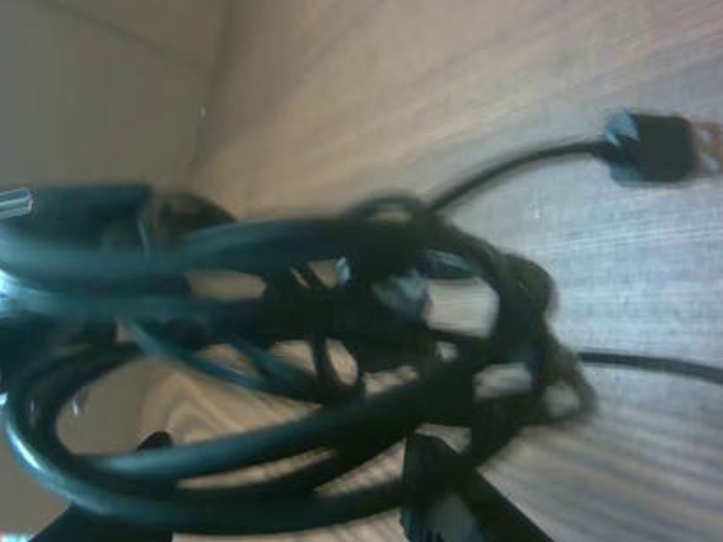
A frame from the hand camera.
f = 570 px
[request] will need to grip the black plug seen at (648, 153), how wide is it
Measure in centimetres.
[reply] 3.1cm.
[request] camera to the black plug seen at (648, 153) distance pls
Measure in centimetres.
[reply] 20.5cm.
